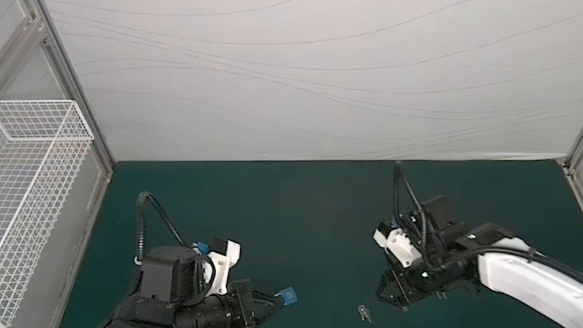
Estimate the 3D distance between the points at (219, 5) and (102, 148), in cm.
49.2
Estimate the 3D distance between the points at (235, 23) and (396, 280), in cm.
59.3
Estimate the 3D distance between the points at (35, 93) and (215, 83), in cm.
35.2
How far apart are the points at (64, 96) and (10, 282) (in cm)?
60.2
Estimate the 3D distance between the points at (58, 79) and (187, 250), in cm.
64.8
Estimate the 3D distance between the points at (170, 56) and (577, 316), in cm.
89.8
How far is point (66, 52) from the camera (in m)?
1.021
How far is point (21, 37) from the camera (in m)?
0.897
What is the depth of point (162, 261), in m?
0.584
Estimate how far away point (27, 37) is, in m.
0.896
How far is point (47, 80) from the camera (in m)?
1.017
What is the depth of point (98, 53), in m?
1.022
